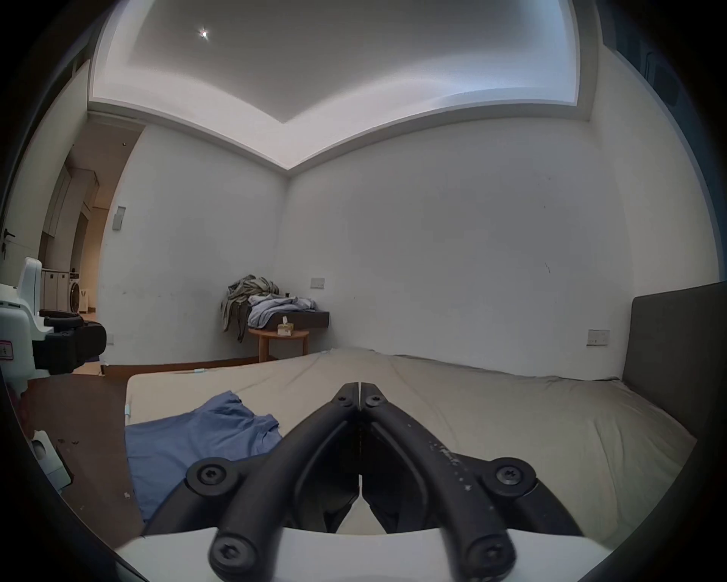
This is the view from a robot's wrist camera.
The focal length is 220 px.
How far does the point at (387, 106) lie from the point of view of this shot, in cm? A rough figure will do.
149cm
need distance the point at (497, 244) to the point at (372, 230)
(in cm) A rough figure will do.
95cm
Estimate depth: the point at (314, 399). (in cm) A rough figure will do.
72cm
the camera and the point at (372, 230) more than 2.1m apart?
No
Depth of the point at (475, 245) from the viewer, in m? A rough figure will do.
1.24m
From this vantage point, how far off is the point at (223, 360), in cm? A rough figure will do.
186cm
